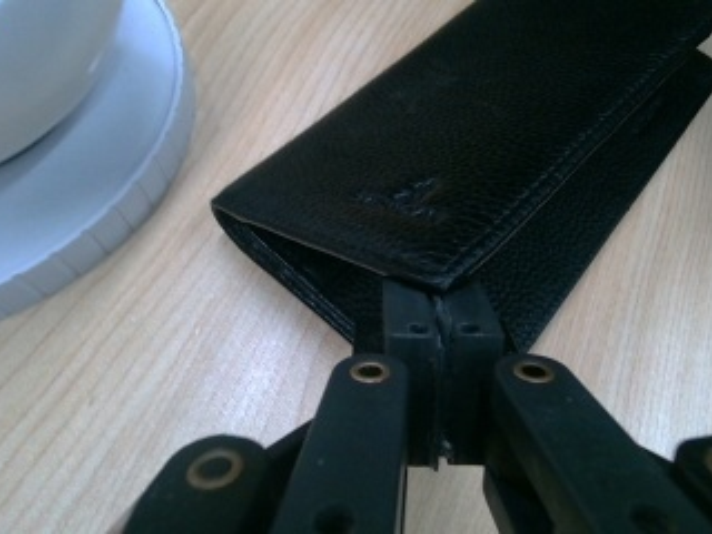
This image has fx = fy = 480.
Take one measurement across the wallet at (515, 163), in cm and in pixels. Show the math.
Actual size ~ 9.5 cm
Edge pixels: (425, 42), (588, 261)
Size in pixels = sqrt((588 - 425)**2 + (261 - 42)**2) = 273 px
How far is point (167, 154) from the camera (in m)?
0.156
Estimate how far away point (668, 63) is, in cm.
13.7
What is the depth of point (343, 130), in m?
0.140
